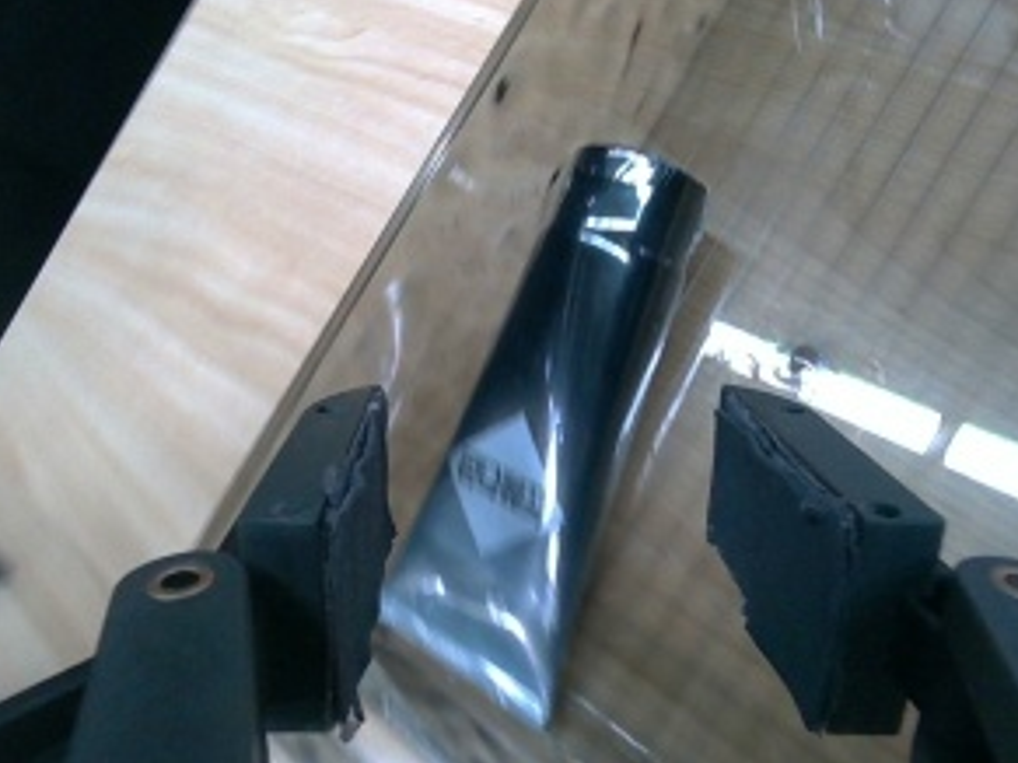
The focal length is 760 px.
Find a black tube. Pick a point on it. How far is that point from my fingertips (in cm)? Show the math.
Where the fingertips would meet: pixel (545, 446), depth ≈ 11.2 cm
Black tube: pixel (568, 439), depth ≈ 19.1 cm
Ahead = object depth - fingertip depth = 19.1 - 11.2 = 7.9 cm
Right of the fingertips ≈ 1.2 cm
Down from the fingertips ≈ 0.3 cm
Straight-line distance = √(ahead² + right² + down²) = √(7.9² + 1.2² + 0.3²) = 8.0 cm
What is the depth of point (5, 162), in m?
1.06
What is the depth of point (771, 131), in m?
0.21
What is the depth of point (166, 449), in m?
0.29
